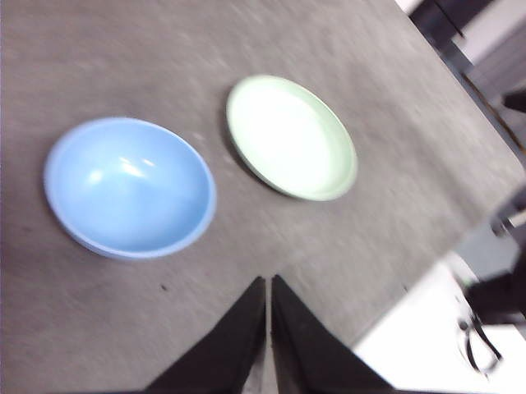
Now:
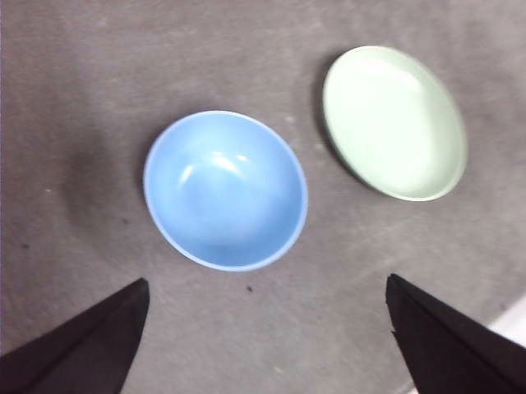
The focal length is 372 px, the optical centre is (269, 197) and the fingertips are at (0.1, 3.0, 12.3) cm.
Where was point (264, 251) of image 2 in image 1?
[174, 241]
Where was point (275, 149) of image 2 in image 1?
[182, 153]
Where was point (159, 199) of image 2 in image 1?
[64, 198]
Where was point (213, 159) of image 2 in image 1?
[119, 166]
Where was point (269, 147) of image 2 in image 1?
[176, 151]
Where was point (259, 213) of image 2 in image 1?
[169, 213]
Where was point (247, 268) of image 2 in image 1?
[156, 254]
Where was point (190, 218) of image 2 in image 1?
[96, 217]
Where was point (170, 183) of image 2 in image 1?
[75, 186]
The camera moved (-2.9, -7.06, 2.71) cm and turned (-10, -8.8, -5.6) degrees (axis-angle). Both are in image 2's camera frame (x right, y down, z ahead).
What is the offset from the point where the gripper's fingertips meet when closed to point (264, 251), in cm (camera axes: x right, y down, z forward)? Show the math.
Same point in image 1: (174, 241)
Lens distortion: small
Corrected for the turn = (174, 241) rotated by (10, 8.8, 5.6) degrees = (233, 169)
Disparity in y = 169 - 251 = -82 px
Pixels from centre = 169 - 197 = -28 px
Depth = (focal length * move down - pixels from centre * move ahead) / disparity = (372 * (-7.06) - (-28) * 2.71) / (-82) = (-2626.32 - (-75.88)) / (-82) = -2550.44 / (-82) = 31.1 cm
Right of the camera = (x - centre x) * depth / focal length = (264 - 269) * 31.1 / 372 = -0.4 cm
Down from the camera = (y - centre y) * depth / focal length = (251 - 197) * 31.1 / 372 = 4.5 cm
From the fingertips = (right, down, depth) - fingertips = (-0.4, 4.5, 31.1) - (0.1, 3.0, 12.3) = (-0.5, 1.5, 18.8) cm
Between the fingers? no
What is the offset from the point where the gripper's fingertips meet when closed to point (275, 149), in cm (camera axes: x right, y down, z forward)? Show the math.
Same point in image 1: (182, 153)
Lens distortion: small
Corrected for the turn = (182, 153) rotated by (10, 8.8, 5.6) degrees = (246, 81)
Disparity in y = 81 - 149 = -68 px
Pixels from centre = 81 - 197 = -116 px
Depth = (focal length * move down - pixels from centre * move ahead) / disparity = (372 * (-7.06) - (-116) * 2.71) / (-68) = (-2626.32 - (-314.36)) / (-68) = -2311.96 / (-68) = 34.0 cm
Right of the camera = (x - centre x) * depth / focal length = (275 - 269) * 34.0 / 372 = 0.5 cm
Down from the camera = (y - centre y) * depth / focal length = (149 - 197) * 34.0 / 372 = -4.4 cm
From the fingertips = (right, down, depth) - fingertips = (0.5, -4.4, 34.0) - (0.1, 3.0, 12.3) = (0.4, -7.4, 21.7) cm
Between the fingers? no
